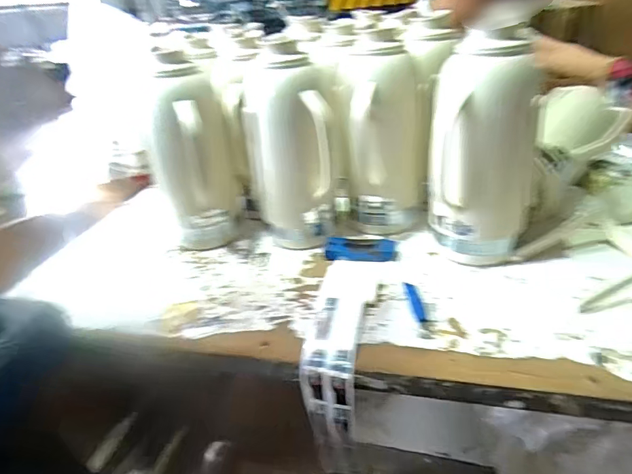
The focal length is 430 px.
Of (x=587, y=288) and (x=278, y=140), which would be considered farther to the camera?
(x=278, y=140)

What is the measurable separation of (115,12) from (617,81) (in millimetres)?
1852

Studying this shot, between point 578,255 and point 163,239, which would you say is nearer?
point 578,255

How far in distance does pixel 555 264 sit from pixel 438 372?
1.086ft

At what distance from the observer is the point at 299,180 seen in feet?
2.606

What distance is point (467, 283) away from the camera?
27.63 inches

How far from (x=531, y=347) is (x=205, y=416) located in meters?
1.027

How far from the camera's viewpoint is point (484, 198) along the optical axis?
2.244 ft

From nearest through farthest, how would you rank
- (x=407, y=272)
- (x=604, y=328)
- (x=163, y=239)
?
1. (x=604, y=328)
2. (x=407, y=272)
3. (x=163, y=239)

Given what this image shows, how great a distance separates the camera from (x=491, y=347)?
57.2 centimetres

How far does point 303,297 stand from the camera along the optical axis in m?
0.711

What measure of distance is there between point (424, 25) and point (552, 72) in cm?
69.4

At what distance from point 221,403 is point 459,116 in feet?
3.593

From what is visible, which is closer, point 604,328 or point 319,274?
point 604,328

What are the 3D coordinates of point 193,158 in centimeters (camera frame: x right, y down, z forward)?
(-21.3, -13.7, 73.9)

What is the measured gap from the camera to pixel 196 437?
1257 mm

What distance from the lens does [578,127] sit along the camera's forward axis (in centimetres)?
82.4

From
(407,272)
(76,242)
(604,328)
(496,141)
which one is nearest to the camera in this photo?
(604,328)

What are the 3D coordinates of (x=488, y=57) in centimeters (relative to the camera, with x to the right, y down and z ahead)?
(24.8, -25.7, 61.2)

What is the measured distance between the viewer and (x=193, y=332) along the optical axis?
644 millimetres

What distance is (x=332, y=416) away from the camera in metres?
0.610

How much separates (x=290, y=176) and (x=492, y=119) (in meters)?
0.355

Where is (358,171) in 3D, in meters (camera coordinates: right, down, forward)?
(0.079, -0.121, 0.785)
